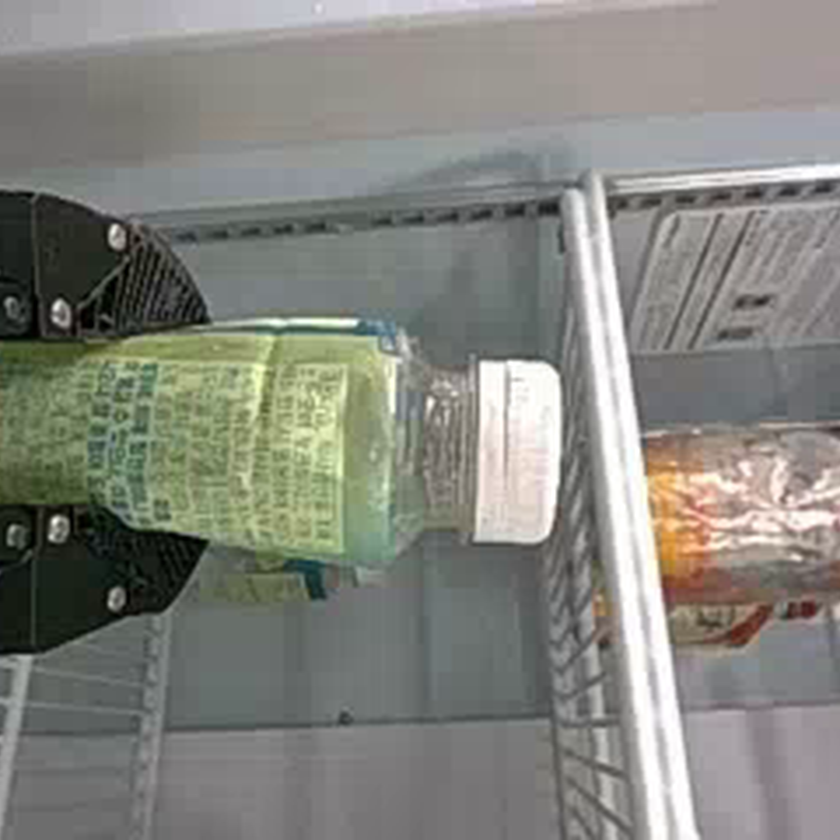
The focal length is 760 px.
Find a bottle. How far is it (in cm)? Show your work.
Pixel: (778, 512)
Edge pixels: (803, 432), (803, 596)
Size in pixels = 596 − 432 = 164 px
True size ≈ 6.0 cm
Depth = focal length × true size / size in pixels = 760 × 6.0 / 164 = 27.8 cm
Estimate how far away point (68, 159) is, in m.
0.285
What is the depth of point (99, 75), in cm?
25.0
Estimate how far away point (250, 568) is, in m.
0.391
